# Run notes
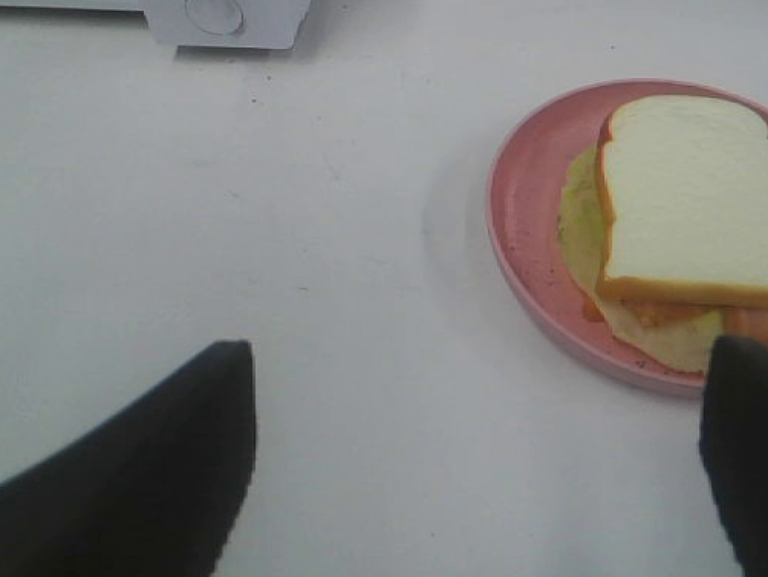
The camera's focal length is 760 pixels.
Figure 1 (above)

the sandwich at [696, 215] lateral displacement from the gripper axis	right 11.5 cm
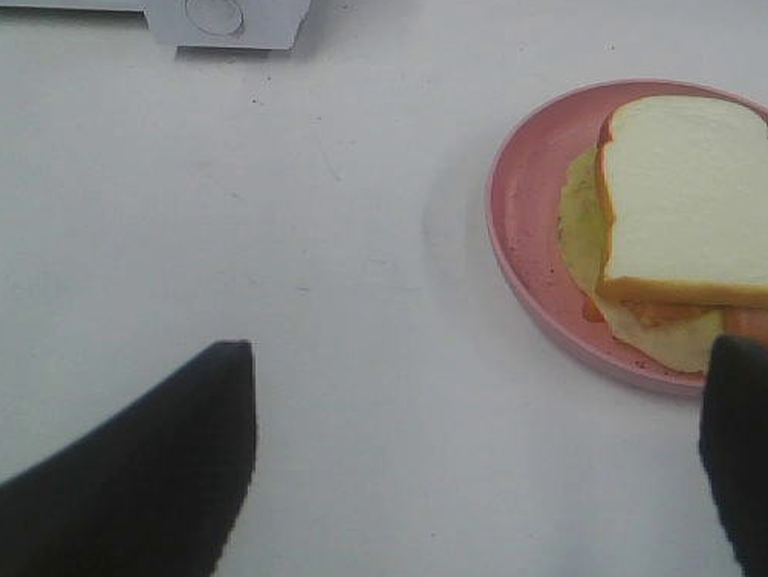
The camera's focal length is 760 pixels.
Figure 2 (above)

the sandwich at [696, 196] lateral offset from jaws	right 11.7 cm
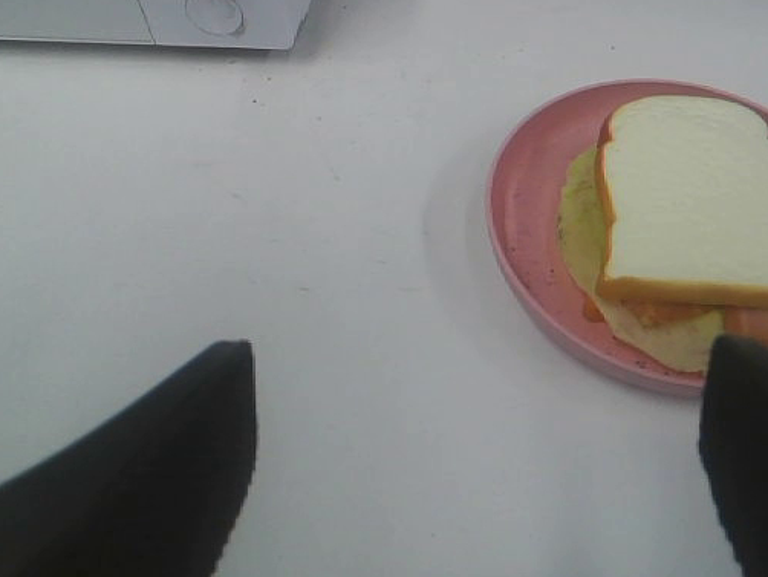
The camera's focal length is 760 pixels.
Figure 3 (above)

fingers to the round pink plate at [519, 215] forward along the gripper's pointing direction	29.8 cm
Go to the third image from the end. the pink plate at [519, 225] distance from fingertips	31.0 cm
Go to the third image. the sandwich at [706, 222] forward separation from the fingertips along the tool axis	25.0 cm
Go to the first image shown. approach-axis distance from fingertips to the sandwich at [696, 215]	25.4 cm
